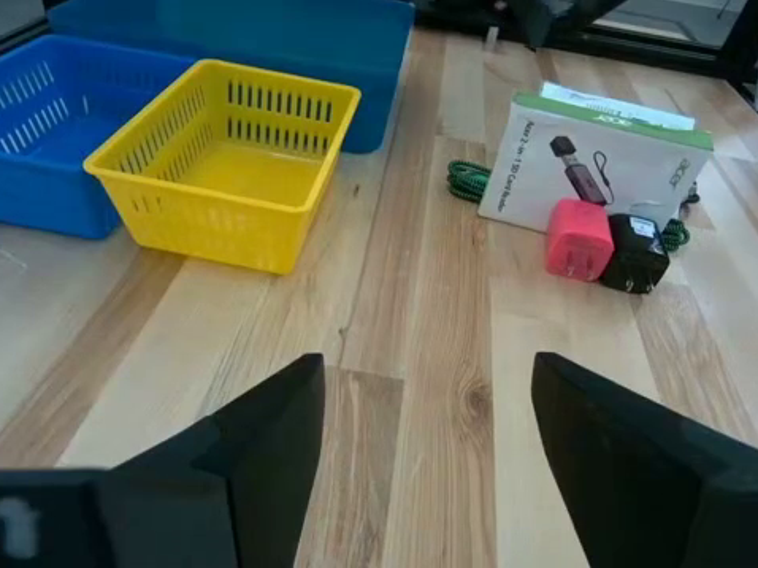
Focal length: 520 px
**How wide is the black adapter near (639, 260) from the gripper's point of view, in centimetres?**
3.0 cm

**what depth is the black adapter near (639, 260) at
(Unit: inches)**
11.7 in

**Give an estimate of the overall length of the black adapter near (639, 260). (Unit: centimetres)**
4.6 cm

